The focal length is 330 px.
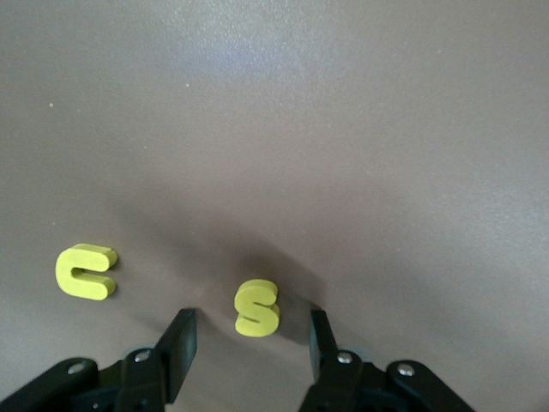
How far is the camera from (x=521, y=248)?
0.471 feet

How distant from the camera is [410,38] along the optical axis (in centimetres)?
12.9

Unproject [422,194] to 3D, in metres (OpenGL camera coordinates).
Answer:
(0.062, 0.005, -0.141)

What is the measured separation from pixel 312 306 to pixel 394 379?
55mm

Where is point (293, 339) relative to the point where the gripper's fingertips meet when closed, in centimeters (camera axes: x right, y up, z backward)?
(1.9, -0.3, 0.7)

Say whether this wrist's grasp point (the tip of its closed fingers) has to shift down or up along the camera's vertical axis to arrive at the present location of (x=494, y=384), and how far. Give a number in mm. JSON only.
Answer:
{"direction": "down", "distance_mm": 25}

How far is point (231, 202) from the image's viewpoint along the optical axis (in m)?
0.144

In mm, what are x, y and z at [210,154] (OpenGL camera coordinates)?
(-28, 22, -141)

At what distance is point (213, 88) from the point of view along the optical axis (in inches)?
5.33

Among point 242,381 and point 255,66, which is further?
point 242,381

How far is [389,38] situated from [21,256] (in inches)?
7.41

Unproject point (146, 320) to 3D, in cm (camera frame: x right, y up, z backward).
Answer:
(-6.2, -5.4, -15.8)

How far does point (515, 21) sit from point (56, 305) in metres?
0.233

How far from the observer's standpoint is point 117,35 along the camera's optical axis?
0.436 feet

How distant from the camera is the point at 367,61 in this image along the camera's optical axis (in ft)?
0.431

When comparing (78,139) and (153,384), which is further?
(78,139)

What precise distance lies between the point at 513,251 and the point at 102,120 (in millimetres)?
186

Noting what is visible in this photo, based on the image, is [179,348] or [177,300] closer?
[179,348]

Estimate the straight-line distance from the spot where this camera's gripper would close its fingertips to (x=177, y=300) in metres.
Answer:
0.040

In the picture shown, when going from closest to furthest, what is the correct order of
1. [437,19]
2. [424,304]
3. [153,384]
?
[153,384] → [437,19] → [424,304]

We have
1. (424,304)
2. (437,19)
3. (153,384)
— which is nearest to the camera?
(153,384)

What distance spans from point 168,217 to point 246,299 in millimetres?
50

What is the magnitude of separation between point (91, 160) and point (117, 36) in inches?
2.05

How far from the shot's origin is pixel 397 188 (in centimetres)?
14.1

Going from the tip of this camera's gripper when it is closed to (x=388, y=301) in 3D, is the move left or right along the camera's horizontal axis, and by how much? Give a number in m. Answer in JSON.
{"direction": "right", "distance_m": 0.062}

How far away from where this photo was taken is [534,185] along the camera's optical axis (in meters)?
0.138

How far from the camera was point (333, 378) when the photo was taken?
0.103 m
